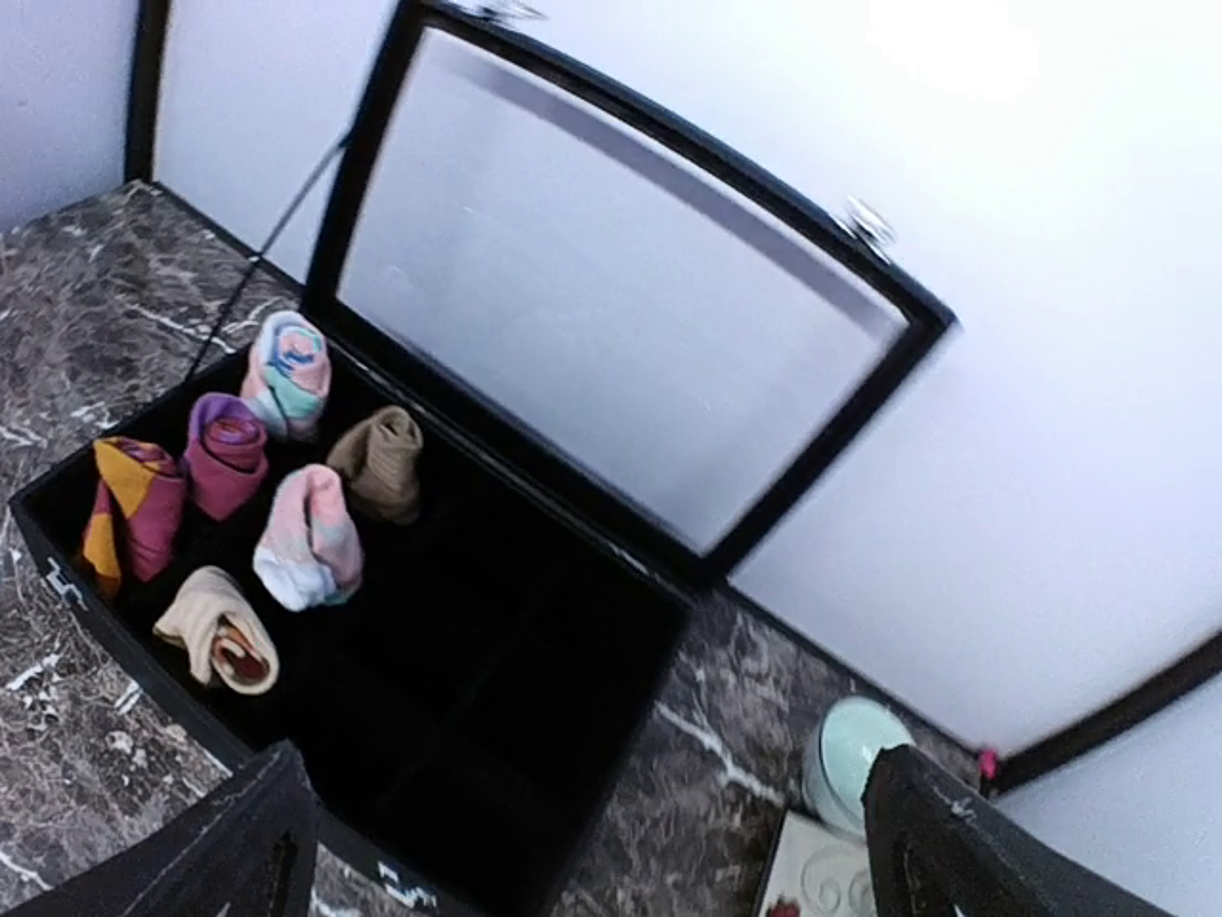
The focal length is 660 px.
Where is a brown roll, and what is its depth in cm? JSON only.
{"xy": [379, 459], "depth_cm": 38.6}
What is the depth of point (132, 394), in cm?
41.6
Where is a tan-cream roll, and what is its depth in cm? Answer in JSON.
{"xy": [216, 631], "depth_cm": 26.3}
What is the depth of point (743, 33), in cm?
33.9
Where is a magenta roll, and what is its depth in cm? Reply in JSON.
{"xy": [226, 453], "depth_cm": 32.6}
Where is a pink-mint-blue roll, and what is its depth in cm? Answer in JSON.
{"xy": [287, 373], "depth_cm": 37.9}
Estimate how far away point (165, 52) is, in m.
0.506
